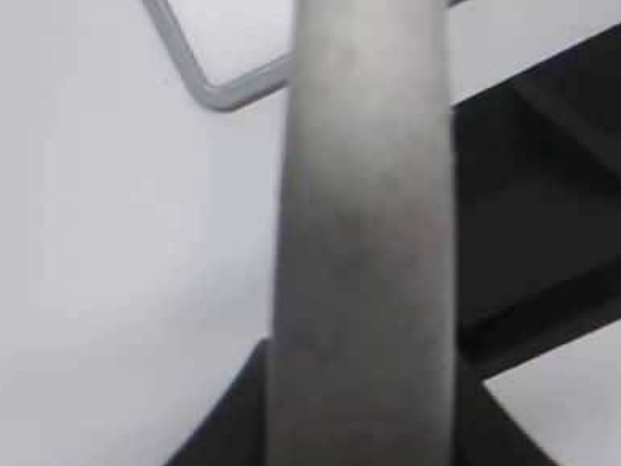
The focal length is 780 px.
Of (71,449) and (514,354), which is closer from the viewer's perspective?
(514,354)

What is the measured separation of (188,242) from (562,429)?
173 millimetres

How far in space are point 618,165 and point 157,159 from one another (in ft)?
0.567

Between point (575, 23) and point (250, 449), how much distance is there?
24.6 cm

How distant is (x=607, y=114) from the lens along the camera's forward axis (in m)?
0.290

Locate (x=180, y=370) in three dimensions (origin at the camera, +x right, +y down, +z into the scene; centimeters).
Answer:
(-5.3, 5.6, 32.6)

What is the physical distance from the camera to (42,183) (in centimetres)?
31.0

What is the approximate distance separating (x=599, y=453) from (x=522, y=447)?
26.9 centimetres

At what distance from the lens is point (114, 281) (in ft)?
1.043

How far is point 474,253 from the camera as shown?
0.225 meters

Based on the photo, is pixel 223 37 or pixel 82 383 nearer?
pixel 223 37

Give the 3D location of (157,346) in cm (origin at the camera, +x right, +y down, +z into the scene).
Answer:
(-6.2, 4.6, 32.3)

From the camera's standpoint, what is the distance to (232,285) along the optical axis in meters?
0.316

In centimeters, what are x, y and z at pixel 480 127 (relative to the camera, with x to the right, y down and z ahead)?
(6.4, -4.0, 29.2)

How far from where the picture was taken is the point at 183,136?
30.3 centimetres

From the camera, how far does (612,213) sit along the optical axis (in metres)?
0.195

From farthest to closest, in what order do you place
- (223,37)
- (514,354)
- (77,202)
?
(77,202)
(223,37)
(514,354)

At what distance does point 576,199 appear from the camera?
21.9cm

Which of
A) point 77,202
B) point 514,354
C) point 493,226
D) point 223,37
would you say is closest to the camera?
point 514,354

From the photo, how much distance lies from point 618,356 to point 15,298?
24.4 centimetres

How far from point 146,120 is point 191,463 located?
23.3 centimetres

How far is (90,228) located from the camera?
313 mm

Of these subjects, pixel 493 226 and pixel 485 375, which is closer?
pixel 485 375
